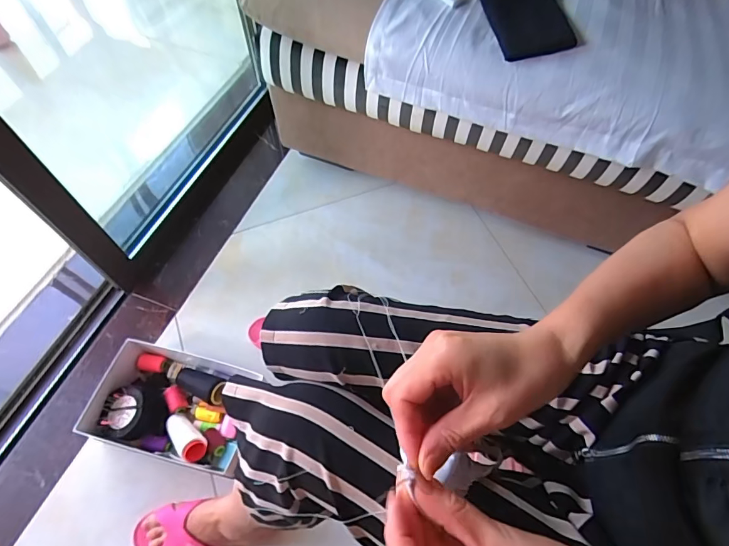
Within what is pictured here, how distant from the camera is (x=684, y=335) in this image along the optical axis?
47.2cm

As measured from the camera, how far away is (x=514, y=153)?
33.72 inches

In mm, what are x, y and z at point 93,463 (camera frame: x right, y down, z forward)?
(-506, 357, 808)

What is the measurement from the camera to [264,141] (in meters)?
1.304

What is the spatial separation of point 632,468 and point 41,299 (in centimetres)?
116.2

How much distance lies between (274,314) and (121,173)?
135.1 cm

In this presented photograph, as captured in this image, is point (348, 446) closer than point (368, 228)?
Yes

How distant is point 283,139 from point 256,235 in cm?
30.2

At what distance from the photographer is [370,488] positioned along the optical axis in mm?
366

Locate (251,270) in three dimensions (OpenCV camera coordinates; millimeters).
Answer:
(-277, -8, 1050)

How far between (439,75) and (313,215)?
503 mm

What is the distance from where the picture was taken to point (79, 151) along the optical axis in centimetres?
141.6

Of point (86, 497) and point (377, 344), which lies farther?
point (86, 497)

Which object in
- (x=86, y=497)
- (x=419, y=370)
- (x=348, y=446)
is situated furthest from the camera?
(x=86, y=497)

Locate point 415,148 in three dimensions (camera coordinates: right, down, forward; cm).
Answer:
(11.9, -28.9, 96.4)

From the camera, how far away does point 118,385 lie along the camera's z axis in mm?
829

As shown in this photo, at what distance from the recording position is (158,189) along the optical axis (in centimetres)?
114.3

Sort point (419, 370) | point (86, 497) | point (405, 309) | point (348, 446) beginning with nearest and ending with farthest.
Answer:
point (419, 370) → point (348, 446) → point (405, 309) → point (86, 497)

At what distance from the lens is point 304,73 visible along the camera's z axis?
915 millimetres

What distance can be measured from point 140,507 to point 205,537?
163mm

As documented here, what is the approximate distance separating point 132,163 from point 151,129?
0.453ft

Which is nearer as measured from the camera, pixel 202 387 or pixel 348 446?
pixel 348 446

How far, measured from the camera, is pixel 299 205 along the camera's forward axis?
114.9cm
